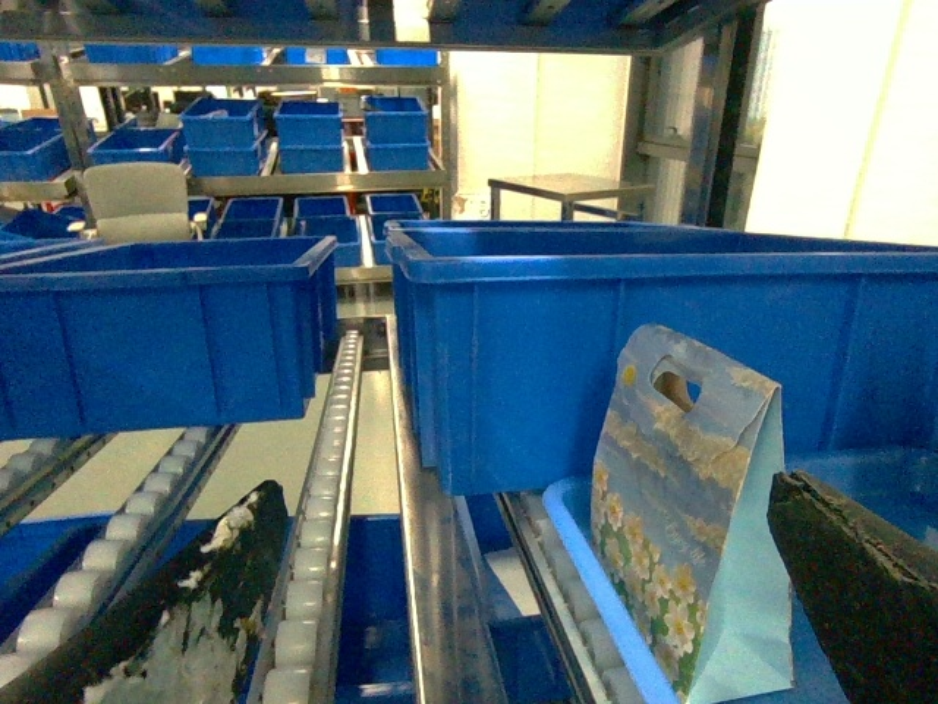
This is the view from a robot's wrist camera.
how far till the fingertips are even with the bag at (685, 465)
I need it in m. 0.136 m
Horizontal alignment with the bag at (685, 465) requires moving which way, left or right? right
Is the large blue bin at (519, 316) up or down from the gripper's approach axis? down
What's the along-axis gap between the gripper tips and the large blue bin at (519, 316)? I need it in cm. 27.5 cm
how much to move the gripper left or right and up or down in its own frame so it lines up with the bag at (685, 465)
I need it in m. right 0.086 m, down 0.112 m
